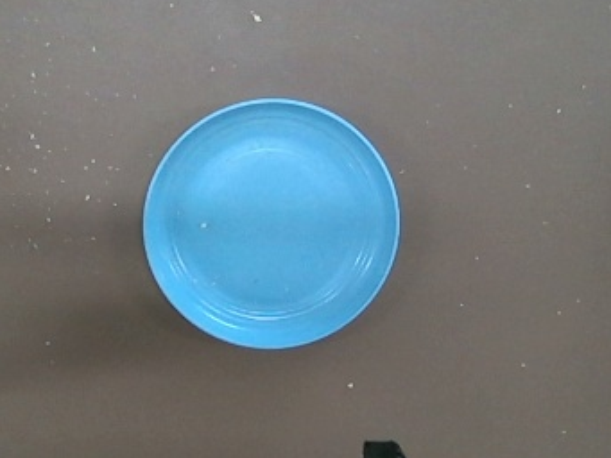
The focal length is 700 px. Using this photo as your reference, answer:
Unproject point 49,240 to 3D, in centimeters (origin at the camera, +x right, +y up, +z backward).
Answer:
(-20.7, -1.0, -54.0)

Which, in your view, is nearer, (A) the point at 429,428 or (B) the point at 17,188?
(B) the point at 17,188

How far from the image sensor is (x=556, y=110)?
579 mm

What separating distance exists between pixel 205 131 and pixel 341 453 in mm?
302

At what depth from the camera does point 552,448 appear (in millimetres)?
643

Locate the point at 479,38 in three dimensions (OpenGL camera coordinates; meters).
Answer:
(0.134, 0.149, -0.558)

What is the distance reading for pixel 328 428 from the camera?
1.999 feet

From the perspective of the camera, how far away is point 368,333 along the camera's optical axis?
0.596m

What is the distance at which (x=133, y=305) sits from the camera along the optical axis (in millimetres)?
562

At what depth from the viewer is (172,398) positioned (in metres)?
0.583

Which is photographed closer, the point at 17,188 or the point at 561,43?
the point at 17,188

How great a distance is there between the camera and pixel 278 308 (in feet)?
1.875

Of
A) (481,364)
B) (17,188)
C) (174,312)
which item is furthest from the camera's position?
(481,364)

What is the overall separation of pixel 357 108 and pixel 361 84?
0.060 feet

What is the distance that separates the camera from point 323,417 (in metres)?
0.607

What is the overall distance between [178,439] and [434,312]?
0.241 meters

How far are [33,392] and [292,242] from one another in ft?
0.828

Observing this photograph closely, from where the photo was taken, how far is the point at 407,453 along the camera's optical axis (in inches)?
24.59

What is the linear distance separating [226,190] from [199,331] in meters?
0.122

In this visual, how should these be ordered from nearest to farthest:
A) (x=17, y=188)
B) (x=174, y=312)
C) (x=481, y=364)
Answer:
1. (x=17, y=188)
2. (x=174, y=312)
3. (x=481, y=364)

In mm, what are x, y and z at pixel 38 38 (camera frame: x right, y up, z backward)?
(-205, 147, -506)

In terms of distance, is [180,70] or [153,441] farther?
[153,441]

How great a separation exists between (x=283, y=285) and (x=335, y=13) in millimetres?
219
